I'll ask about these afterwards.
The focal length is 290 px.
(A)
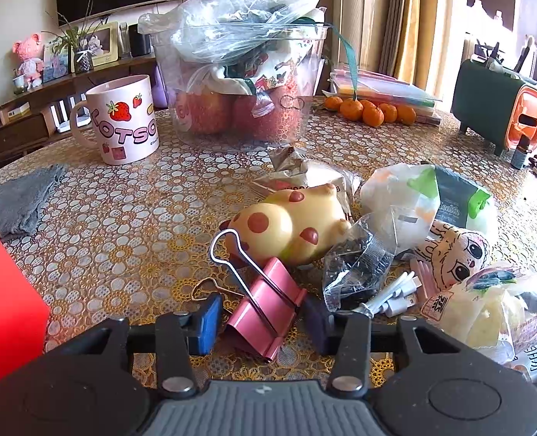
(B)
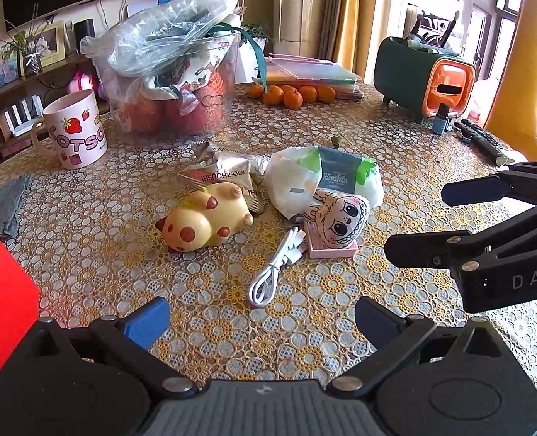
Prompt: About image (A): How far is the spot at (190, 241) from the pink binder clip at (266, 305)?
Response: My estimate is 9.8 cm.

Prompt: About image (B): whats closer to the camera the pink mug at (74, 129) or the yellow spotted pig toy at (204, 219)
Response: The yellow spotted pig toy is nearer the lens.

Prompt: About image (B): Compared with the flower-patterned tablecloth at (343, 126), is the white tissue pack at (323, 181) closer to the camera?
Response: Yes

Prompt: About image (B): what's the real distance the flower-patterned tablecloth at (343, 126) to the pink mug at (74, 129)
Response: Estimated: 39.4 cm.

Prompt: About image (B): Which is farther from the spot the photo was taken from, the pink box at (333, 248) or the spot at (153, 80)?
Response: The spot at (153, 80).

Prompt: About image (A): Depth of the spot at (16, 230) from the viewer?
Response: Roughly 20.1 cm from the viewpoint.

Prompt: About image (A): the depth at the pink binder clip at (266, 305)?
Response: 13.5 cm or so.

